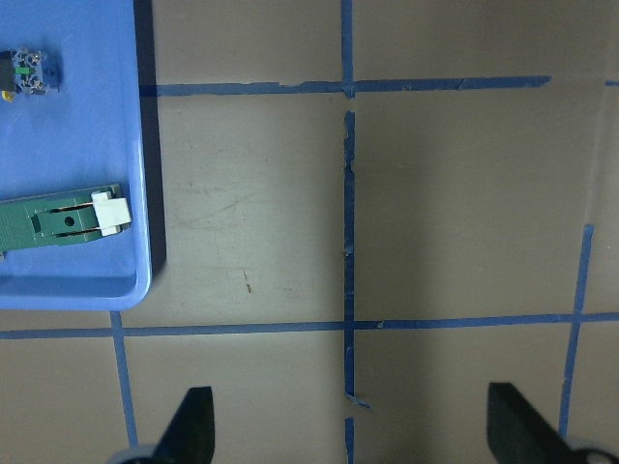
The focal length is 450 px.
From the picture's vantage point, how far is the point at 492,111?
0.42 m

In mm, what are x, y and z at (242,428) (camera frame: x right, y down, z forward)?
(-78, 217, 499)

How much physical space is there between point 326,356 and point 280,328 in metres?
0.06

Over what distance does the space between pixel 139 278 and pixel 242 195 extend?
4.86 inches

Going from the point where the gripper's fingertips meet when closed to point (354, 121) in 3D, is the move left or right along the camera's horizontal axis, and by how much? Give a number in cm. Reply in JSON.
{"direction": "right", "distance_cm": 2.7}

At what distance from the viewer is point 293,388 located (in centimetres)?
48.8

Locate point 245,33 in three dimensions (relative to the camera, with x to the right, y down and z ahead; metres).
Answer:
(-0.059, -0.177, 0.396)

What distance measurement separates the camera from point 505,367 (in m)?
0.49

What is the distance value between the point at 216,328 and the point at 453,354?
0.25 metres

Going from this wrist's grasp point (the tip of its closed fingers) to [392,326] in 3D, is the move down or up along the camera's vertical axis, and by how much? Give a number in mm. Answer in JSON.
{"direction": "down", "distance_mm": 40}

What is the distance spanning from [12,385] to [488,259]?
1.707 feet

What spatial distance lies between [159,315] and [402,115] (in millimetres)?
314

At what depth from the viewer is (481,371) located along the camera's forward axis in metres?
0.49

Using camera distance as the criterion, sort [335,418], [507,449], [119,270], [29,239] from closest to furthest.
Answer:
1. [507,449]
2. [29,239]
3. [119,270]
4. [335,418]

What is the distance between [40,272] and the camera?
44.5 centimetres

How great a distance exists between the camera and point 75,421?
19.41 inches

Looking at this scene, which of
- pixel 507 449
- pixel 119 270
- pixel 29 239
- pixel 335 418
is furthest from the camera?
pixel 335 418

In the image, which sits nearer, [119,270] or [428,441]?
[119,270]

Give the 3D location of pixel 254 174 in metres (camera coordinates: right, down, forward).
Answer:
(-0.055, -0.057, 0.428)

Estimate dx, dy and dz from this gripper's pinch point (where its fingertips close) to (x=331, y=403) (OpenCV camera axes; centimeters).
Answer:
(0.9, 12.9, 33.4)

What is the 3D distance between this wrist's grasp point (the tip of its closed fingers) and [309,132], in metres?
0.30

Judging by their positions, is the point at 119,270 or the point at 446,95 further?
the point at 119,270

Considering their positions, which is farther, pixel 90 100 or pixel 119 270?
pixel 119 270

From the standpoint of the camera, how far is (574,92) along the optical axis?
41.5 cm

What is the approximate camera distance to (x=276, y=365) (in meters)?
0.48

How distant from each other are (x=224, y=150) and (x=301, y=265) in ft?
0.44

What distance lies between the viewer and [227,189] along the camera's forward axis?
1.414 feet
